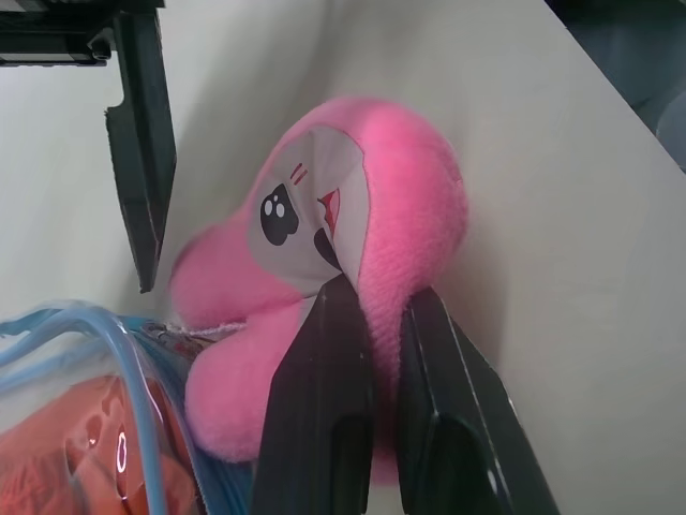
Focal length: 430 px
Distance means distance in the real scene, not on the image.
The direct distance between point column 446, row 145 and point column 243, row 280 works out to 7.1 cm.
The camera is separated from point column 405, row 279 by 7.2 cm.
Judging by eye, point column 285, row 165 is 11.4 cm from the camera.
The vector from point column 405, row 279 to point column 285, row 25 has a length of 23.5 cm.
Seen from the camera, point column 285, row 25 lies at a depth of 25.2 cm.
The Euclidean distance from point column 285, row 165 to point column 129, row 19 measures 6.8 cm.
